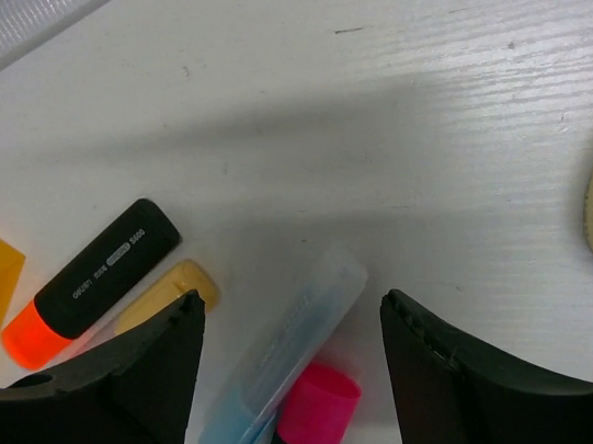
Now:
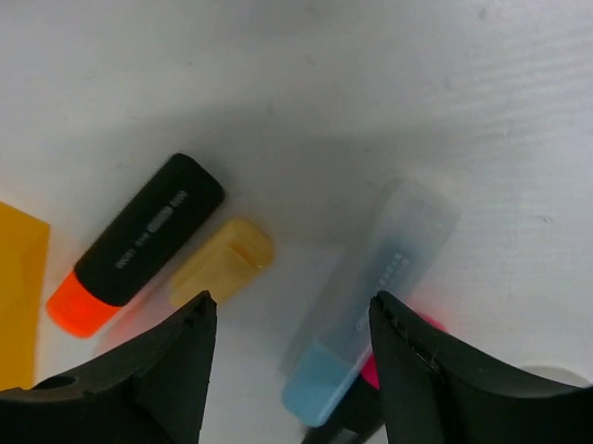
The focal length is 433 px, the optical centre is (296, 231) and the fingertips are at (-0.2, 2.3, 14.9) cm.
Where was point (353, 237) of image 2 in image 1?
[282, 291]
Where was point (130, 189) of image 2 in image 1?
[100, 228]
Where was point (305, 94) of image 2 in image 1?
[253, 158]
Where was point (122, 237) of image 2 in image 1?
[83, 269]
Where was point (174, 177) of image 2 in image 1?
[136, 217]
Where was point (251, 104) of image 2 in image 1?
[209, 162]
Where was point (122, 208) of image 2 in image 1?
[88, 243]
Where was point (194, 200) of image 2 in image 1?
[150, 238]
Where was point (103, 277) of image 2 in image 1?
[60, 308]
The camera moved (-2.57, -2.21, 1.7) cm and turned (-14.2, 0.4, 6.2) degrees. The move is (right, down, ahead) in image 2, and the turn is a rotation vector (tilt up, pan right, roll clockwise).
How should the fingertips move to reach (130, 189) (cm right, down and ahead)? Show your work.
Same point in image 1: (100, 228)
Lens distortion: small
Corrected for the turn = (100, 228) rotated by (14.2, -0.4, -6.2) degrees = (86, 141)
Parallax in y = 141 - 189 = -48 px
Pixels from centre = 141 - 231 = -90 px
Depth = (focal length * move down - pixels from centre * move ahead) / parallax = (433 * (-2.21) - (-90) * 1.7) / (-48) = (-956.93 - (-153)) / (-48) = -803.93 / (-48) = 16.7 cm
Right of the camera = (x - centre x) * depth / focal length = (130 - 296) * 16.7 / 433 = -6.4 cm
Down from the camera = (y - centre y) * depth / focal length = (189 - 231) * 16.7 / 433 = -1.6 cm
From the fingertips = (right, down, depth) - fingertips = (-6.4, -1.6, 16.7) - (-0.2, 2.3, 14.9) = (-6.2, -3.9, 1.8) cm
Between the fingers? no
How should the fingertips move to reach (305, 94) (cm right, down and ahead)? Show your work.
Same point in image 1: (253, 158)
Lens distortion: small
Corrected for the turn = (253, 158) rotated by (14.2, -0.4, -6.2) degrees = (232, 46)
Parallax in x = 232 - 305 = -73 px
Pixels from centre = 232 - 296 = -64 px
Depth = (focal length * move right - pixels from centre * move ahead) / parallax = (433 * (-2.57) - (-64) * 1.7) / (-73) = (-1112.81 - (-108.8)) / (-73) = -1004.01 / (-73) = 13.8 cm
Right of the camera = (x - centre x) * depth / focal length = (305 - 296) * 13.8 / 433 = 0.3 cm
Down from the camera = (y - centre y) * depth / focal length = (94 - 231) * 13.8 / 433 = -4.4 cm
From the fingertips = (right, down, depth) - fingertips = (0.3, -4.4, 13.8) - (-0.2, 2.3, 14.9) = (0.5, -6.7, -1.1) cm
Between the fingers? no
